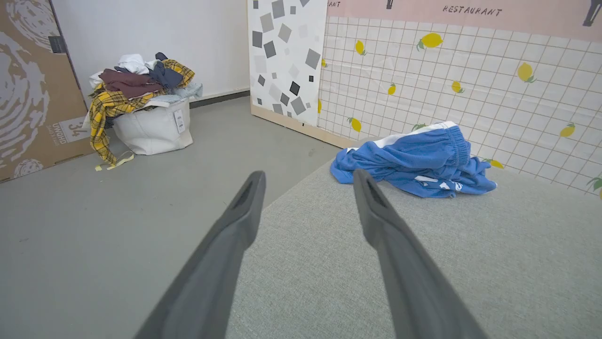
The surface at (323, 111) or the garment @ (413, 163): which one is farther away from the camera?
The surface at (323, 111) sits farther back.
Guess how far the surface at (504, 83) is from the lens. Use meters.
Roughly 0.758 meters from the viewpoint.
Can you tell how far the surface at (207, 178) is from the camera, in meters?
Somewhere near 1.045 meters.
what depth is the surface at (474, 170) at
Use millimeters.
The camera is 341 millimeters from the surface at (474, 170).
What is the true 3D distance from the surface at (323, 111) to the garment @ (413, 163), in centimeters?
approx 97.1 centimeters
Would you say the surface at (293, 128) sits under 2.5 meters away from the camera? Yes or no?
Yes
